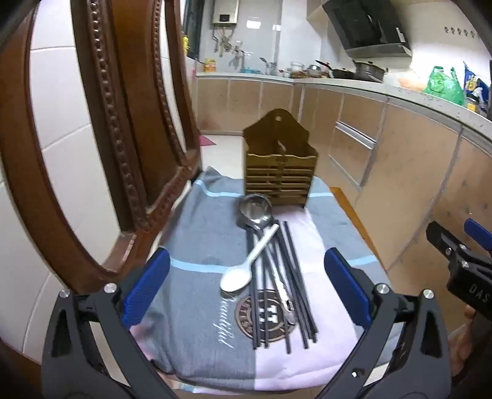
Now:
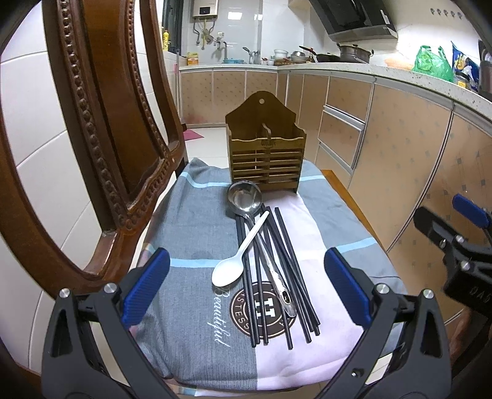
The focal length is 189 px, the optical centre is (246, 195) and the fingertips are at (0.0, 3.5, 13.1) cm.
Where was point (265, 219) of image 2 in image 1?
[274, 232]
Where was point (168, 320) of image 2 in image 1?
[175, 319]
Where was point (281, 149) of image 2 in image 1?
[294, 166]
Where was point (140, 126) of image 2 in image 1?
[160, 130]
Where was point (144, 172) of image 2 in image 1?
[162, 178]
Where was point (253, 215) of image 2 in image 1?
[263, 227]
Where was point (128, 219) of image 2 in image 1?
[146, 222]
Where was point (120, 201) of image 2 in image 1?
[140, 204]
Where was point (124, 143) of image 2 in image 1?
[145, 146]
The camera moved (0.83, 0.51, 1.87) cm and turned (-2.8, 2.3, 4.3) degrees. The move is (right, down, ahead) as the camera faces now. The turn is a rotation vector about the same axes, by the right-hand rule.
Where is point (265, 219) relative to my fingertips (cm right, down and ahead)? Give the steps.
In image 1: (274, 232)
Lens distortion: small
Corrected for the turn = (274, 232) rotated by (2.8, -2.3, -4.3) degrees = (268, 220)
Shift in x = 268 - 265 = 3 px, too small to triangulate
Estimated depth ~ 33.2 cm
Right of the camera ~ 3.5 cm
Down from the camera ~ 4.4 cm
Offset = (right, down, depth) - fingertips = (3.5, 4.4, 33.2) - (0.0, 3.5, 13.1) = (3.5, 0.9, 20.1) cm
Between the fingers? no
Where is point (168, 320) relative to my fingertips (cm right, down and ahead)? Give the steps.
In image 1: (175, 319)
Lens distortion: too large to triangulate
Estimated depth ~ 17.9 cm
Right of the camera ~ -9.5 cm
Down from the camera ~ 15.4 cm
Offset = (right, down, depth) - fingertips = (-9.5, 15.4, 17.9) - (0.0, 3.5, 13.1) = (-9.5, 11.9, 4.8) cm
Between the fingers? no
